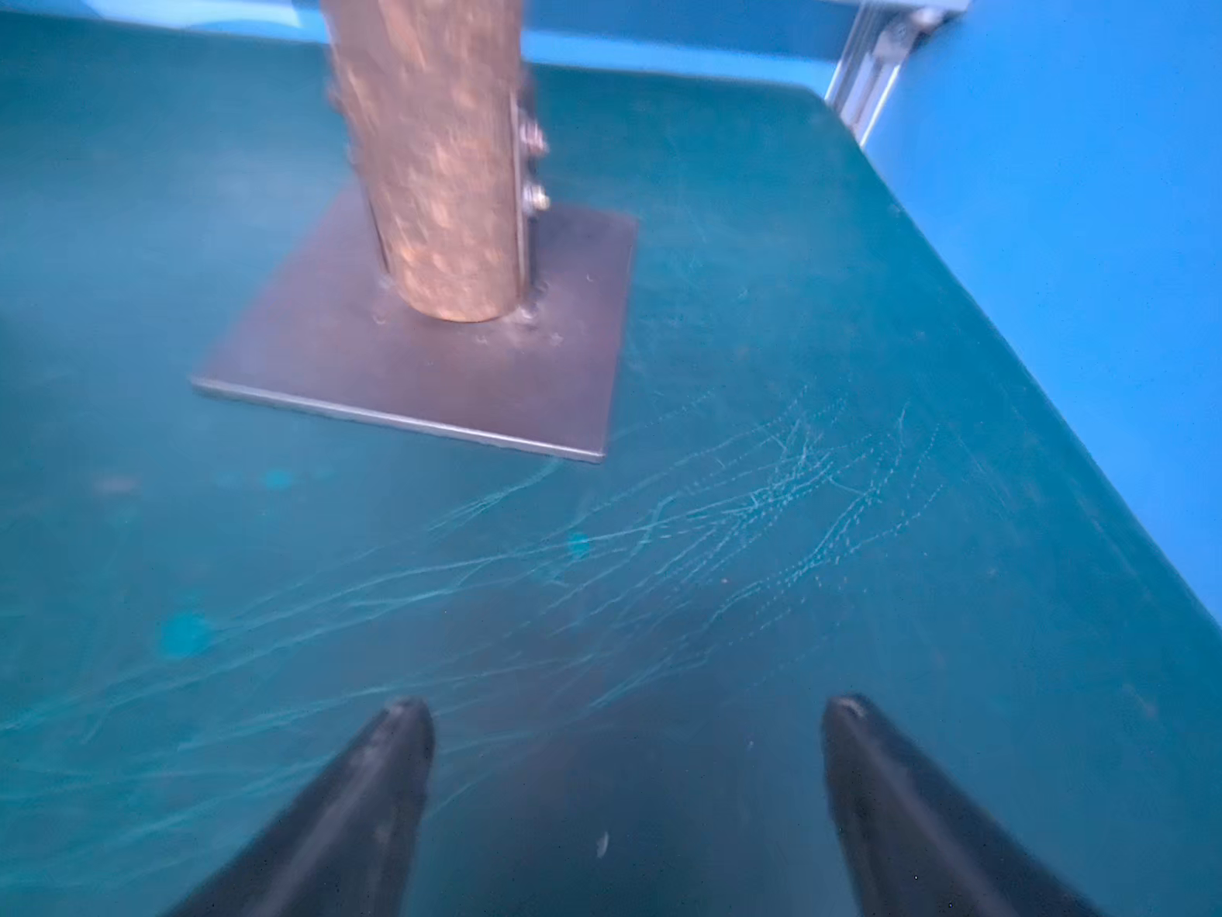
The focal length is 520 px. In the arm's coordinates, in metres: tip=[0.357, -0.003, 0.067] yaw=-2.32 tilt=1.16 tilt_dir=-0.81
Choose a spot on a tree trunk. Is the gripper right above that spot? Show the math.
Tree trunk: pixel (434, 161)
Spot straight below the gripper: (600, 801)
Gap right in the picture ≈ -0.067 m
Gap up in the picture ≈ 0.152 m
Picture right, in the arm's axes = (cos(yaw), sin(yaw)) = (cos(-2.32), sin(-2.32)) = (-0.681, -0.732)
Picture up, in the arm's axes = (-sin(yaw), cos(yaw)) = (0.732, -0.681)
Move = gap right * picture right + gap up * picture up = -0.067 * (-0.681, -0.732) + 0.152 * (0.732, -0.681) = (0.157, -0.054) m
Target = tip + move = (0.357, -0.003) + (0.157, -0.054) = (0.514, -0.057) m
Distance to move = sqrt(0.157^2 + (-0.054)^2) = 0.166 m
Lined up (within 0.02 m)? 0.166 >= 0.02, so no
